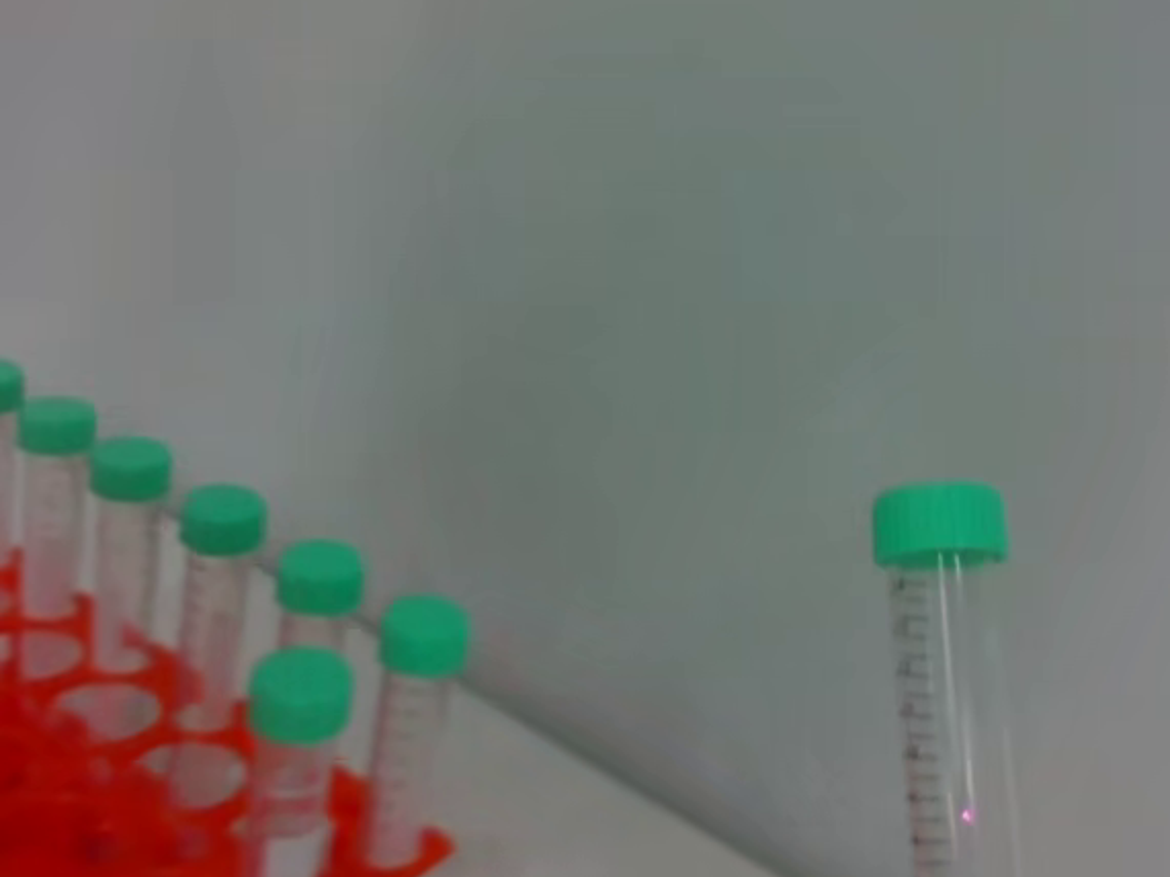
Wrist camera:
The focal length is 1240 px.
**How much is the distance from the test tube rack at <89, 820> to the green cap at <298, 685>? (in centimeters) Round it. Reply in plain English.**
The distance separating the test tube rack at <89, 820> and the green cap at <298, 685> is roughly 11 cm.

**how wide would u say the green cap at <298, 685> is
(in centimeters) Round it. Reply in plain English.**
To fit around the green cap at <298, 685>, the fingers should spread 2 cm.

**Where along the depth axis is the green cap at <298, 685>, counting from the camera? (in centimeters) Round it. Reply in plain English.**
Relative to the camera, the green cap at <298, 685> sits at a depth of 27 cm.

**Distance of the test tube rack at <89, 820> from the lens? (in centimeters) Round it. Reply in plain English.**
Seen from the camera, the test tube rack at <89, 820> lies at a depth of 33 cm.

